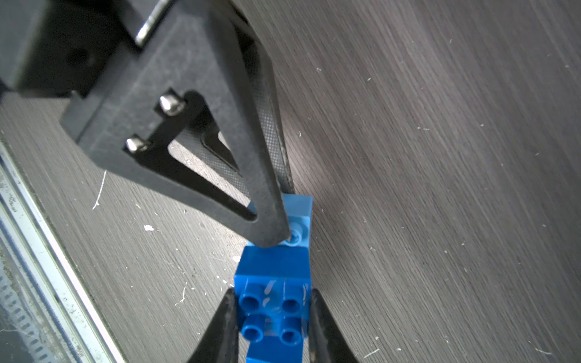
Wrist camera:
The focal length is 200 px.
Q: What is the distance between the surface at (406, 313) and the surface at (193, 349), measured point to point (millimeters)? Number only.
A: 225
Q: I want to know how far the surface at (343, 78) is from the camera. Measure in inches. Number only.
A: 6.8
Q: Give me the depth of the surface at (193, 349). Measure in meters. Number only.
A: 0.227
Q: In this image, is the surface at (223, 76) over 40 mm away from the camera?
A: yes
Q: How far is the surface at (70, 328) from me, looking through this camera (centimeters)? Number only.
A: 25.6
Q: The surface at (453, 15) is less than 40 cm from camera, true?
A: yes
